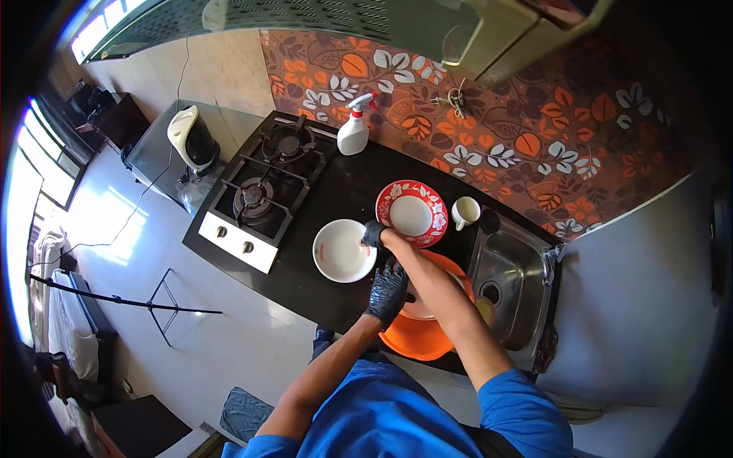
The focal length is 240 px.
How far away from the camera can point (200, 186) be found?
4.087ft

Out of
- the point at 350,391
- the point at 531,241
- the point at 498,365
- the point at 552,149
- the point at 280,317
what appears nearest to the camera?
the point at 498,365

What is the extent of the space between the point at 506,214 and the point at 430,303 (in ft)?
2.015

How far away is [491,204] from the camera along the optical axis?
0.802 m

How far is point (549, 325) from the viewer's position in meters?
0.632

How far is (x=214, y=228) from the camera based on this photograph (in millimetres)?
621

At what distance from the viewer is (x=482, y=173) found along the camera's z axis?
27.69 inches

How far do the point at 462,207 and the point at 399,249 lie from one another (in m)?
0.321

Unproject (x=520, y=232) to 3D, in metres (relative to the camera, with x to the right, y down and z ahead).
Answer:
(0.546, -0.017, 0.713)

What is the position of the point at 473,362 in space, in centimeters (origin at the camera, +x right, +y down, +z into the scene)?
(14.6, 17.4, 27.1)

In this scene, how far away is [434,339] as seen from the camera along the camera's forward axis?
0.561 m

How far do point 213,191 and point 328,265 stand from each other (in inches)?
19.12

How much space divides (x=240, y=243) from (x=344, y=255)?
320mm

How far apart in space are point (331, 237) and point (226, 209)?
358mm

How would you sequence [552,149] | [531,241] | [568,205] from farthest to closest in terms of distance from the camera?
[531,241] → [568,205] → [552,149]

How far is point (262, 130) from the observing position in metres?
0.669

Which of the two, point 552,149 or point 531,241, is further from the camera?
point 531,241

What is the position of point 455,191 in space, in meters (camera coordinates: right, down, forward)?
(0.332, -0.172, 0.837)

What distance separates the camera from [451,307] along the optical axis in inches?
13.94

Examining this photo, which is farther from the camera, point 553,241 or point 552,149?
point 553,241

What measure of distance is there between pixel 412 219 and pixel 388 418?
1.737 feet

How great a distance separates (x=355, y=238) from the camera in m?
0.609

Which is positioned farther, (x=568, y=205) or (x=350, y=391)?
(x=568, y=205)
